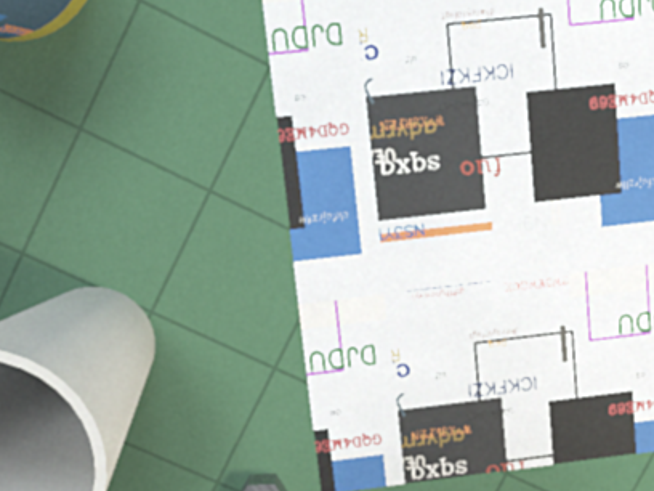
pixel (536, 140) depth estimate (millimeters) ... 324
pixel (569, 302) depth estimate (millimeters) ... 337
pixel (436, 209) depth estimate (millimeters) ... 330
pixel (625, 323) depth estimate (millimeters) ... 339
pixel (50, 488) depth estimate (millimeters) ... 277
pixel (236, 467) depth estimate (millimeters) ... 351
